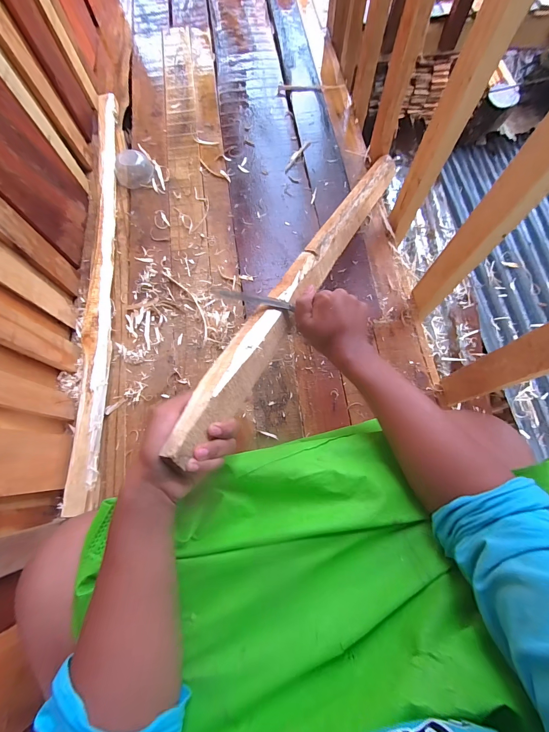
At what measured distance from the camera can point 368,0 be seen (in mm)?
694

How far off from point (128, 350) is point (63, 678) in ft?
1.546

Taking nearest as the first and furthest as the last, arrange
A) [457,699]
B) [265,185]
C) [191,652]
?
[457,699], [191,652], [265,185]

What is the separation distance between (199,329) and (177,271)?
153 mm

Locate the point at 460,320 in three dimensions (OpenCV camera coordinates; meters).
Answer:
(0.684, -0.169, 1.120)

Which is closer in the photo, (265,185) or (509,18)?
(509,18)

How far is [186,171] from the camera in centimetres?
75.8

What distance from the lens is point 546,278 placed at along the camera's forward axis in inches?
47.42

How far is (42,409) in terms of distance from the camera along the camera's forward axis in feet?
1.652

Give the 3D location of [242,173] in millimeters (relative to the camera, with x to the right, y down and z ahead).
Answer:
(-78, -472, 746)

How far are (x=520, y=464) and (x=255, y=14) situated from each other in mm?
1430

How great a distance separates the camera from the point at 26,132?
1.836ft

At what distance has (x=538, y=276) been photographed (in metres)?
1.208

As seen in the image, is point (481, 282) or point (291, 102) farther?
point (481, 282)

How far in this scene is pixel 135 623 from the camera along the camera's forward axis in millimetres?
270

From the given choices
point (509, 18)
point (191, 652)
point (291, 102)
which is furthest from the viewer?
point (291, 102)

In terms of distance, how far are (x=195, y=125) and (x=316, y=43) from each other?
52.0cm

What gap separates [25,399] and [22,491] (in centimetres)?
13.5

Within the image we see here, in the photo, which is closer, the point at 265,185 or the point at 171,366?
the point at 171,366

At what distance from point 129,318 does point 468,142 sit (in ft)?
4.890

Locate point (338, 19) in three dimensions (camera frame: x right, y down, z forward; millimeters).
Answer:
(180, -971, 852)

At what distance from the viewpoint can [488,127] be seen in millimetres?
1170

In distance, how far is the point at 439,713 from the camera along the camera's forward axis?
0.218m
